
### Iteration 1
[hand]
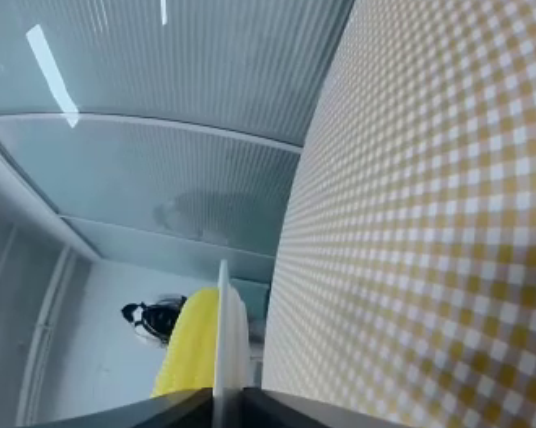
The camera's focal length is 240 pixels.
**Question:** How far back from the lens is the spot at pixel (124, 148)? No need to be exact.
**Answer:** 3 feet

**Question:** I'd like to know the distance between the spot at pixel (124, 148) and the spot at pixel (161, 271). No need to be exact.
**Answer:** 7 feet

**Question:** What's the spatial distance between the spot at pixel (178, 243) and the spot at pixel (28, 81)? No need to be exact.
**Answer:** 5 feet


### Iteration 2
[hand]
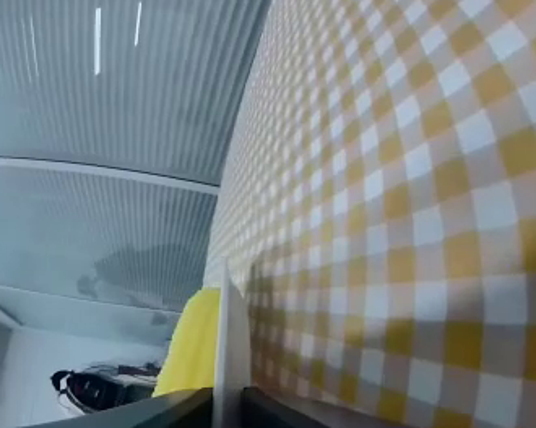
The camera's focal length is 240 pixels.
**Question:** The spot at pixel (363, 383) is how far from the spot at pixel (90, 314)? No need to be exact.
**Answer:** 7 feet

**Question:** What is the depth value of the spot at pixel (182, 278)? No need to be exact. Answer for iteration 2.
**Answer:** 4 feet

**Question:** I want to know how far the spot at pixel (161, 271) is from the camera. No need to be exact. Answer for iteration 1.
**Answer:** 9 feet

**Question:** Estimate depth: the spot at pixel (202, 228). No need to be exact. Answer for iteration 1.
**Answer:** 5 feet

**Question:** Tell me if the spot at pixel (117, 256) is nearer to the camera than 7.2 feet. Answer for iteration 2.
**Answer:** yep

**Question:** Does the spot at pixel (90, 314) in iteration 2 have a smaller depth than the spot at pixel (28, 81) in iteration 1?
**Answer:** nope

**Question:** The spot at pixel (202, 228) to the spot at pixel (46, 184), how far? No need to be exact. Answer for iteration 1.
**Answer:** 4 feet

